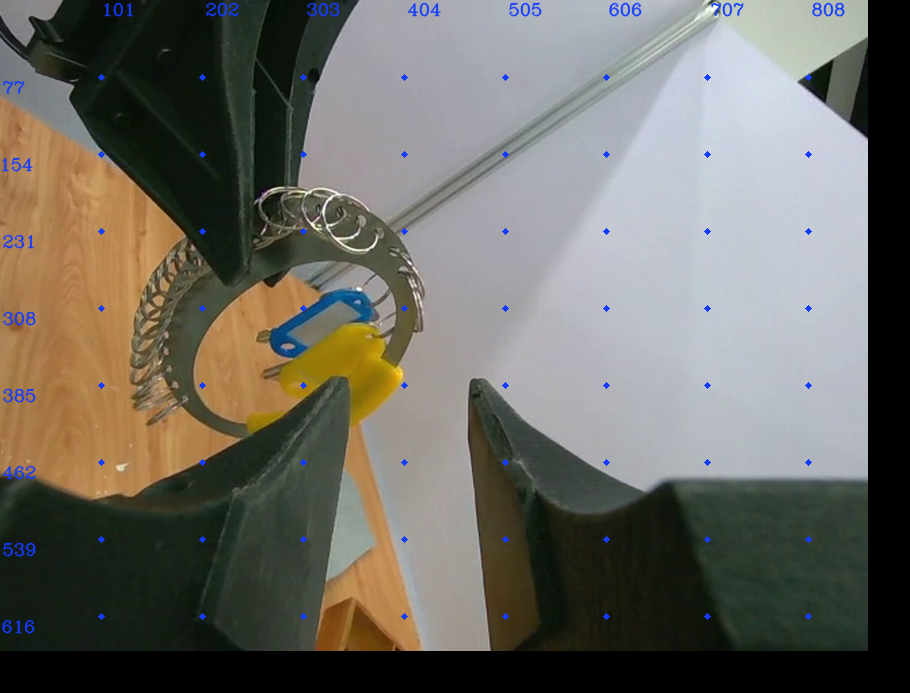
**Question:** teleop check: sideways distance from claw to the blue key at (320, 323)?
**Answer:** For the blue key at (320, 323): 3.4 centimeters left.

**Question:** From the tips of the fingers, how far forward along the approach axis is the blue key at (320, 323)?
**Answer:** 4.5 centimeters more.

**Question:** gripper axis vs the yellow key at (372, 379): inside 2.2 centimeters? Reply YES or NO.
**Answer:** NO

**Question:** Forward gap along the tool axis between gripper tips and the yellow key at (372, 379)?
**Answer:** Still 2.6 centimeters.

